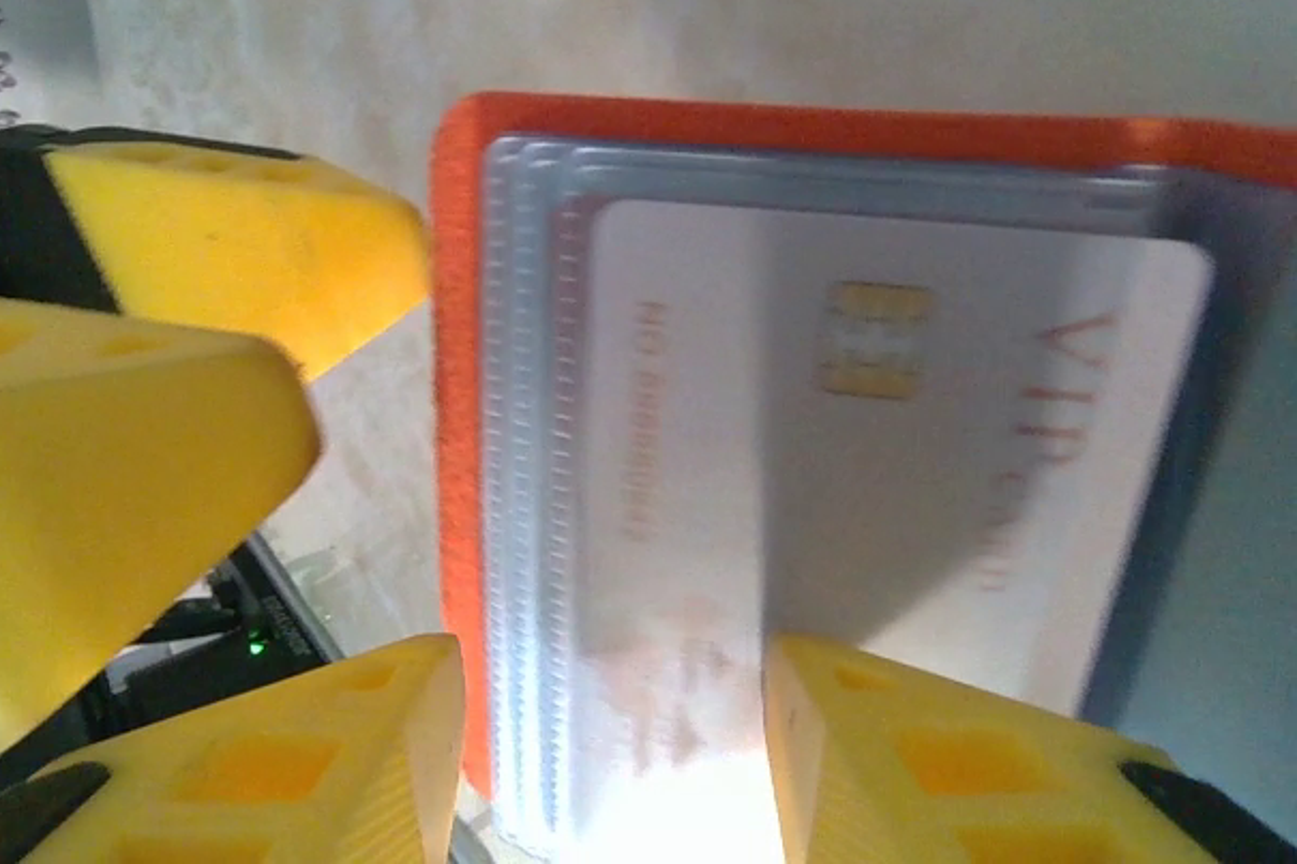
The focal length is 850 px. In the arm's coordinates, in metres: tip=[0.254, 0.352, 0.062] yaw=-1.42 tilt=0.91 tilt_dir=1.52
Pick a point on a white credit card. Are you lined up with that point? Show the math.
White credit card: pixel (892, 455)
Going straight down, the gripper lands at: (641, 664)
Gap right in the picture ≈ 0.021 m
Gap up in the picture ≈ 0.029 m
Picture right, in the arm's axes = (cos(yaw), sin(yaw)) = (cos(-1.42), sin(-1.42)) = (0.150, -0.989)
Picture up, in the arm's axes = (-sin(yaw), cos(yaw)) = (0.989, 0.150)
Move = gap right × picture right + gap up × picture up = 0.021 × (0.150, -0.989) + 0.029 × (0.989, 0.150) = (0.032, -0.016) m
New position = tip + move = (0.254, 0.352) + (0.032, -0.016) = (0.286, 0.336) m
Distance to move = √(0.032² + (-0.016)²) = 0.036 m
Lined up (within 0.02 m)? 0.036 ≥ 0.02, so no
